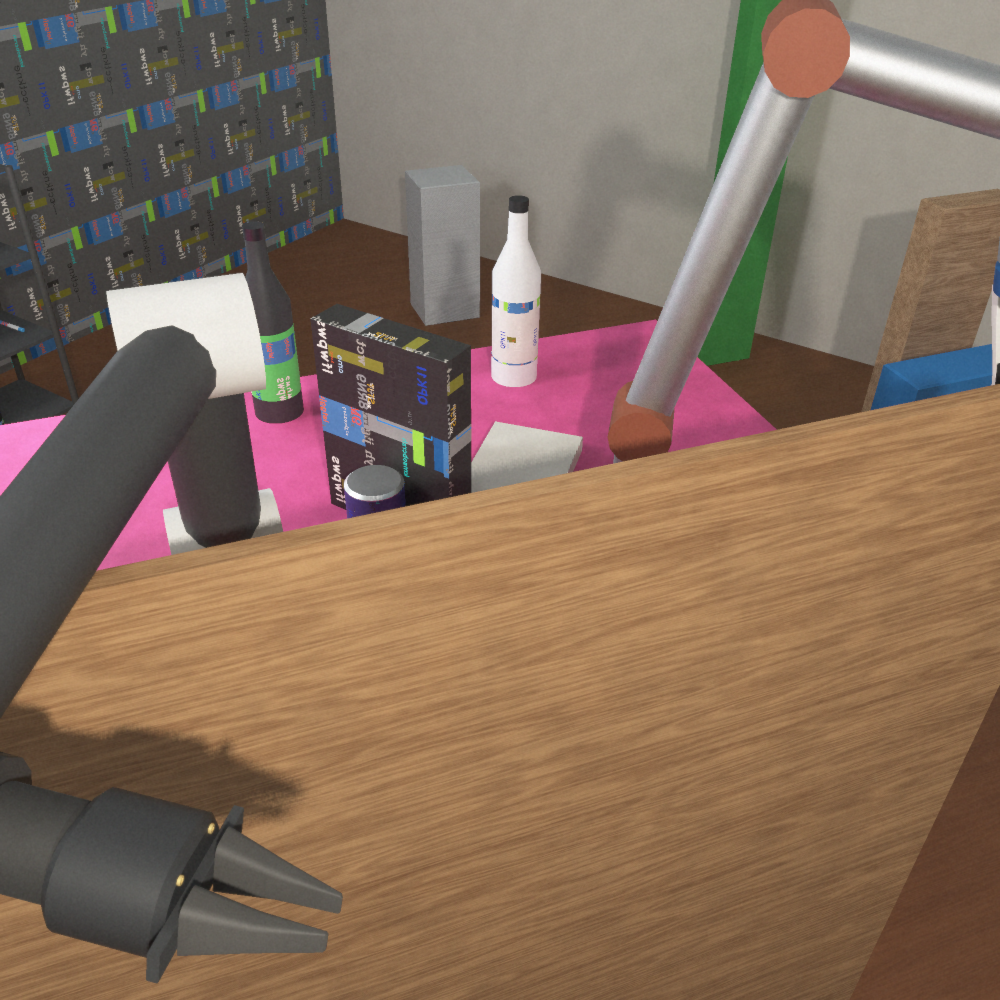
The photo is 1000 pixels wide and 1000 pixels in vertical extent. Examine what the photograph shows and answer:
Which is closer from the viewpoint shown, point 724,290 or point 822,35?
point 822,35

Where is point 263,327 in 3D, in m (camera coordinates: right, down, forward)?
(-0.341, -0.249, 1.390)

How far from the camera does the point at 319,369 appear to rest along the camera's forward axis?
1.196 m

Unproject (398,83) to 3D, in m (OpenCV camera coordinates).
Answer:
(-0.420, -1.724, 3.986)

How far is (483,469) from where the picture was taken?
135.3 centimetres

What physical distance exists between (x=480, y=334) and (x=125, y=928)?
327.6cm

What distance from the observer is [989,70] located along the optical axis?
2.899 ft

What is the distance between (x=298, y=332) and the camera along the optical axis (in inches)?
141.82

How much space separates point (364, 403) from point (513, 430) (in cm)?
31.3

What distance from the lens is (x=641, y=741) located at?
3.193ft

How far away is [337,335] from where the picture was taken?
45.19 inches

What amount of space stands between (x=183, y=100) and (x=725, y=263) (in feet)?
10.334

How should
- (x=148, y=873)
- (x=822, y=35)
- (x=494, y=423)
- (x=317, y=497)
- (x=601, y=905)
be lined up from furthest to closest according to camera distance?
(x=494, y=423) → (x=317, y=497) → (x=601, y=905) → (x=822, y=35) → (x=148, y=873)

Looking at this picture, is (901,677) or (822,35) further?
(901,677)

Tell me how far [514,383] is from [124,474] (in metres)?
0.998

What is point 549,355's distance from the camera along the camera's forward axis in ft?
5.504

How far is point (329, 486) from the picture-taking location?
130.8 cm

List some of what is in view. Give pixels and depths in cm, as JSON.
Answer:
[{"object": "box", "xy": [393, 403], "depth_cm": 115.6}]
